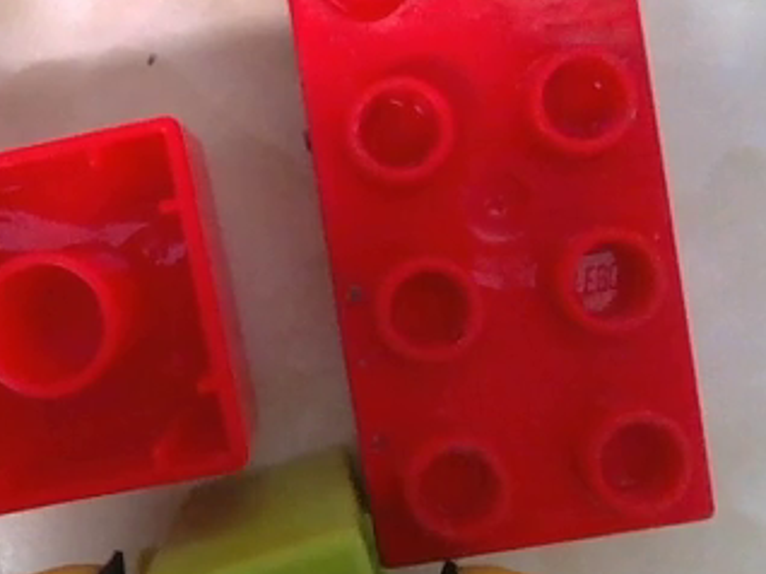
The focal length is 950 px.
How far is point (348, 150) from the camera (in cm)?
8.5
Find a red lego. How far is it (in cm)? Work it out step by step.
Pixel: (463, 3)
Endpoints: (327, 229), (662, 176)
Apparent span = √((662 − 327)² + (229 − 176)²) = 339 px
Real span ≈ 3.0 cm
Distance from the camera = focal length × real span ÷ apparent span = 950 × 3.0 ÷ 339 = 8.4 cm
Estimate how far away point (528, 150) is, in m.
0.09
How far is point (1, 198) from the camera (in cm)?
9.1
